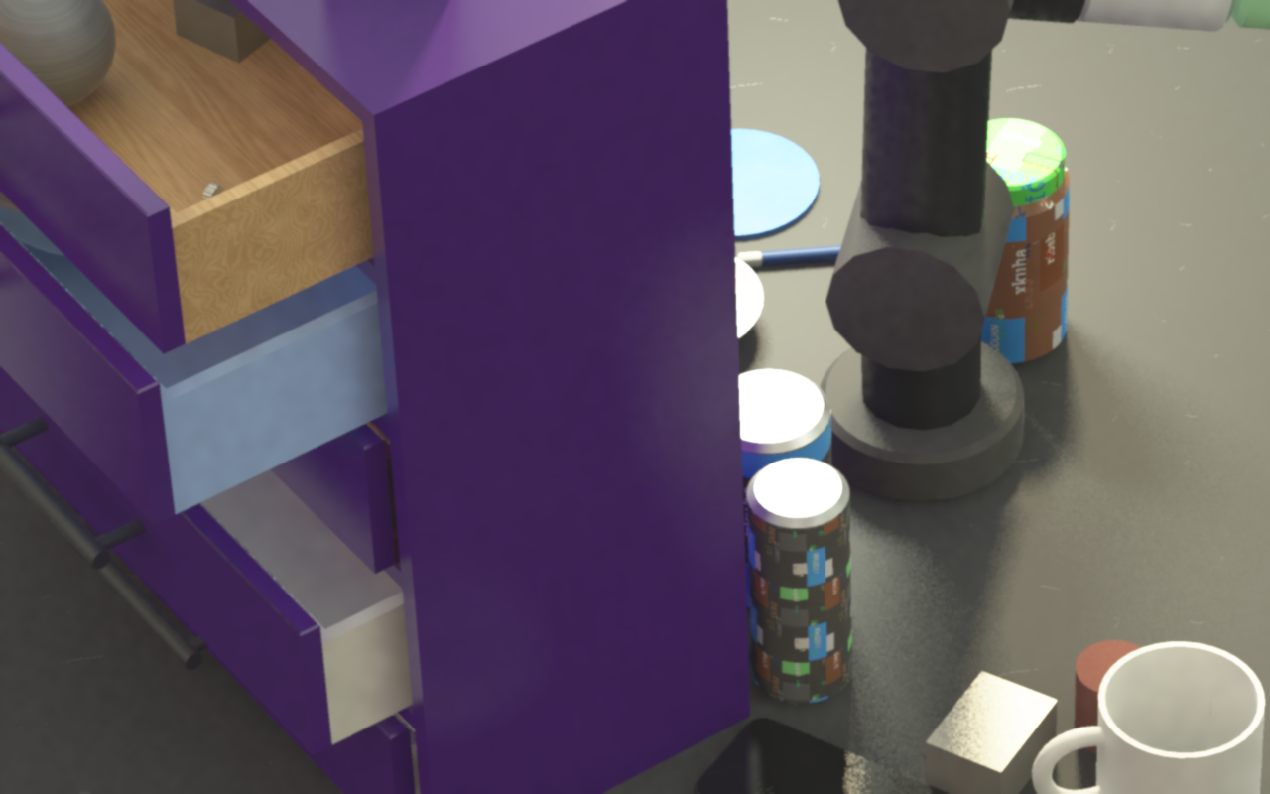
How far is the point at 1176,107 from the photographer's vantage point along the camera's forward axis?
11.022ft

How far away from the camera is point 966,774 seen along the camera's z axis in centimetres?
291.9

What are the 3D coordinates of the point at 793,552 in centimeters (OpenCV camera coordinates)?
(8.1, 8.0, 291.4)

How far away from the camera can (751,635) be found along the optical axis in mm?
2984

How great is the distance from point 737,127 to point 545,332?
656mm

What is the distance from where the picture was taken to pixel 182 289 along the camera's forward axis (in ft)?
8.50

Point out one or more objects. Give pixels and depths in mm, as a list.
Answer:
- can (800, 581): 2927 mm

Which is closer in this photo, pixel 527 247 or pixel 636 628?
pixel 527 247

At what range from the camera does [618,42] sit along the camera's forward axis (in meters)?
2.65

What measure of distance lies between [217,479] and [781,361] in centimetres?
59.9

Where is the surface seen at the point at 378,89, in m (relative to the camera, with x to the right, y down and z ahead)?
(-0.117, -0.140, 2.591)

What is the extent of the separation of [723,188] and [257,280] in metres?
0.26

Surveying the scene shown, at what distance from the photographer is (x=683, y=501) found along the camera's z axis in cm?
285.7

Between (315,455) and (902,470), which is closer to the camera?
(315,455)

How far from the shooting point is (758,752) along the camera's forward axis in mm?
2954

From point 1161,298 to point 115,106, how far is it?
74.1 cm

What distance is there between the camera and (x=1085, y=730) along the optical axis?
2.87 m
